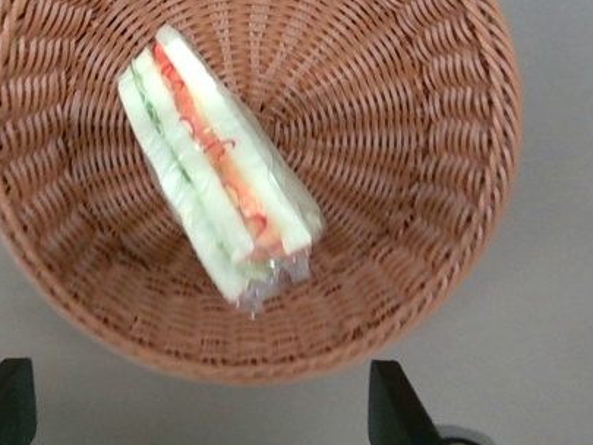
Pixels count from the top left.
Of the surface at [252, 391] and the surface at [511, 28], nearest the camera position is the surface at [511, 28].
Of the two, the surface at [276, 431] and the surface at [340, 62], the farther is the surface at [276, 431].
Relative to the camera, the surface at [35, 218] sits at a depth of 0.32 m.
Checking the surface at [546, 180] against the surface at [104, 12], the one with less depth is the surface at [104, 12].
